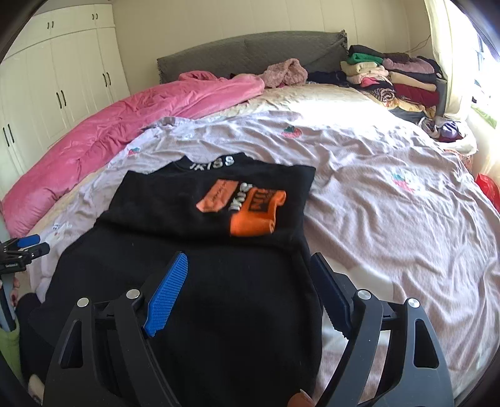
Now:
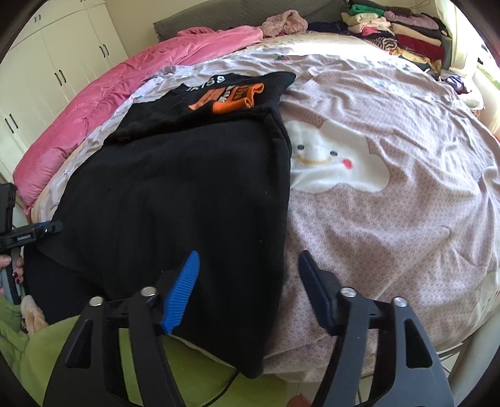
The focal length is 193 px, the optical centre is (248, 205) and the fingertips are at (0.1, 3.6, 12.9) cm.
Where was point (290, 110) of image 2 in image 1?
[316, 236]
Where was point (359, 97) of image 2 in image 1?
[383, 209]
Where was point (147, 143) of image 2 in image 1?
[149, 249]
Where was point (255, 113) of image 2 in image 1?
[281, 244]
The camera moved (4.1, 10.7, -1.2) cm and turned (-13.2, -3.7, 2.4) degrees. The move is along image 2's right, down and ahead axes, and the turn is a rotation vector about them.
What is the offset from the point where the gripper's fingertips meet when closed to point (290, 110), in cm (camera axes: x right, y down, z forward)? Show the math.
Same point in image 1: (316, 236)
Lens distortion: too large to triangulate
Depth by eye ≈ 22.3 cm
Right of the camera ≈ 5.4 cm
Down from the camera ≈ -12.3 cm
From the fingertips = (right, down, depth) - fingertips = (5.4, -12.3, 22.3) - (0.1, 3.6, 12.9) = (5.3, -15.9, 9.4) cm
Would closing now pinch that exact spot? no
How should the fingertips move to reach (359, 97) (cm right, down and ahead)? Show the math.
Same point in image 1: (383, 209)
Lens distortion: too large to triangulate
Depth by eye ≈ 21.6 cm
Right of the camera ≈ 16.4 cm
Down from the camera ≈ -15.9 cm
From the fingertips = (right, down, depth) - fingertips = (16.4, -15.9, 21.6) - (0.1, 3.6, 12.9) = (16.3, -19.5, 8.7) cm
Would closing now pinch that exact spot? no
